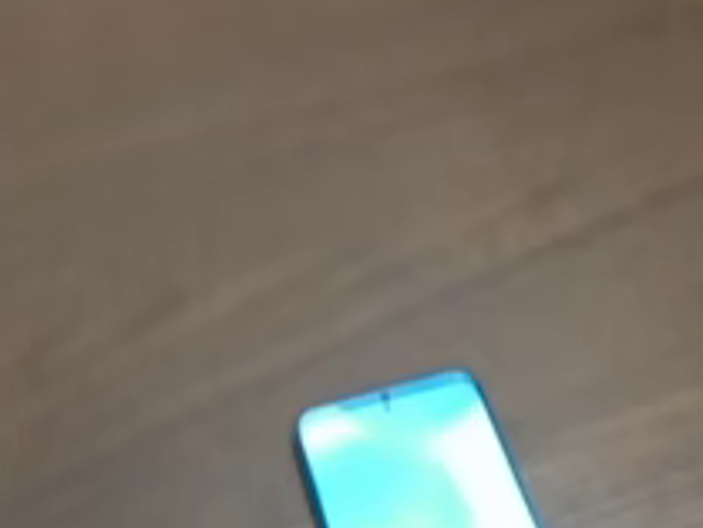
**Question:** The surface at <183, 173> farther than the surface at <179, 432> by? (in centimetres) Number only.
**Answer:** 8.4

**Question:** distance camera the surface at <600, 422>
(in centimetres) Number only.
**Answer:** 43.5

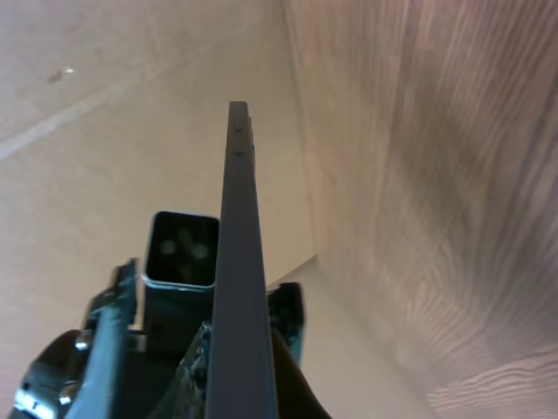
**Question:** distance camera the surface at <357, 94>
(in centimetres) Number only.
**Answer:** 37.2

